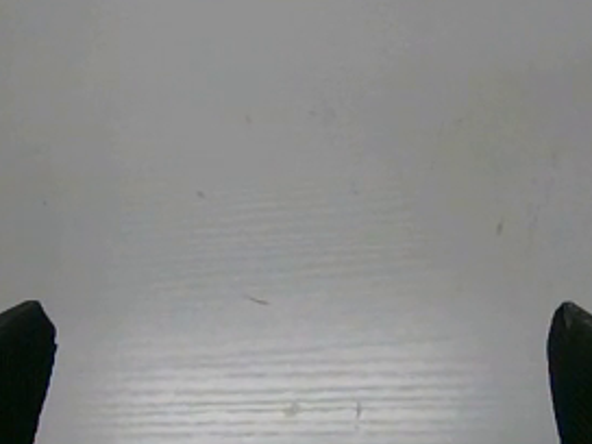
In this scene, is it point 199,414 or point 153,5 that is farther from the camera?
point 153,5

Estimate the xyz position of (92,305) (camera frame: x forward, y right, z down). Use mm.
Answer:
(398, -93, 39)

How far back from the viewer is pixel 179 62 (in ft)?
1.40

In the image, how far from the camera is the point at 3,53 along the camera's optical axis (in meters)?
0.44

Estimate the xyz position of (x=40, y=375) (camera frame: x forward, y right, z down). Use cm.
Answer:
(14.5, -4.3, 2.6)

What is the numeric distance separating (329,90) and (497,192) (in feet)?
0.31

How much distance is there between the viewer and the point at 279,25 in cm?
42.5

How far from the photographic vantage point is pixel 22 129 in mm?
427

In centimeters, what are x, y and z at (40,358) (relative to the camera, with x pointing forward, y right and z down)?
(14.5, -4.3, 2.3)

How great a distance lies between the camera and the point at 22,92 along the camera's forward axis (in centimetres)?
43.3

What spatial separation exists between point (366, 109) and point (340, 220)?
56 millimetres

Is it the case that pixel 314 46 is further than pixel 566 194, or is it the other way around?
pixel 314 46

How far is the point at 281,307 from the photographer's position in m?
0.39

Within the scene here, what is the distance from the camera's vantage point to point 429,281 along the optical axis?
15.01 inches

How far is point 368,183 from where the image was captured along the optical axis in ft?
1.30

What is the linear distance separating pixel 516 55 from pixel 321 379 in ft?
0.59

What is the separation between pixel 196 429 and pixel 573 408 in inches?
10.60

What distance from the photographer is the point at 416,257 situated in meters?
0.39

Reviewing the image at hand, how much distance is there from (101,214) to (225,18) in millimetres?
115

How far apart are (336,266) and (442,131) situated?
0.08 metres

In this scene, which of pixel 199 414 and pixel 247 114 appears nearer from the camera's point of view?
pixel 199 414
